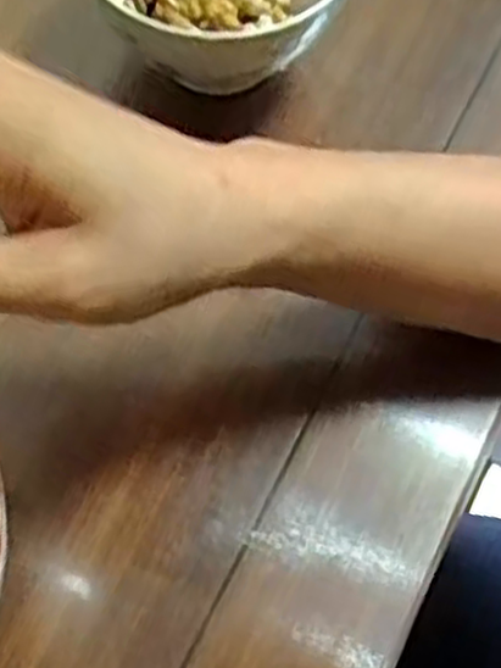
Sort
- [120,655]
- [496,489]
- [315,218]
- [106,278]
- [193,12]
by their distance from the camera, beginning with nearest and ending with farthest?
1. [106,278]
2. [315,218]
3. [120,655]
4. [193,12]
5. [496,489]

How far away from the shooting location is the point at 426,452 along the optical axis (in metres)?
0.334

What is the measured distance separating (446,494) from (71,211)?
18.3cm

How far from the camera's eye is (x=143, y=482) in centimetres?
32.5

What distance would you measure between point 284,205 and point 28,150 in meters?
0.078

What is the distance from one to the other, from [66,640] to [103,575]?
0.089ft

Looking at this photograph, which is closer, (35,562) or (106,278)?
(106,278)

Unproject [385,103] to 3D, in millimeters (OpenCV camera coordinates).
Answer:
(62, -102, 423)

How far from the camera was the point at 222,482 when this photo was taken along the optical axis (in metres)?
0.324

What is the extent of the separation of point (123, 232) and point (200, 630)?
0.504ft

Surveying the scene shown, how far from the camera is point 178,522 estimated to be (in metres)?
0.317

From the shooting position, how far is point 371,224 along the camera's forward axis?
270 millimetres

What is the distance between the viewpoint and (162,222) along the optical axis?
0.229 meters

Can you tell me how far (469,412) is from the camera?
34.3 centimetres

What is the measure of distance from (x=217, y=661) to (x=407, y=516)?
0.090 m

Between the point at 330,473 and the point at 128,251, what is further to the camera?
the point at 330,473

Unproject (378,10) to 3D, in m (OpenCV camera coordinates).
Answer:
(0.058, -0.144, 0.433)

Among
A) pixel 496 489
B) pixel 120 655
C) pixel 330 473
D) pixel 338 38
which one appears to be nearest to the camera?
pixel 120 655

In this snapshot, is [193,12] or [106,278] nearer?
[106,278]

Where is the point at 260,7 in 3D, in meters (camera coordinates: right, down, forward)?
(0.004, -0.132, 0.394)

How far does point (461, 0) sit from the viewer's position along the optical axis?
1.441 feet

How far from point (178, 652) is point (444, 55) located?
0.297 m

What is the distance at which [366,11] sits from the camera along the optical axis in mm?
432
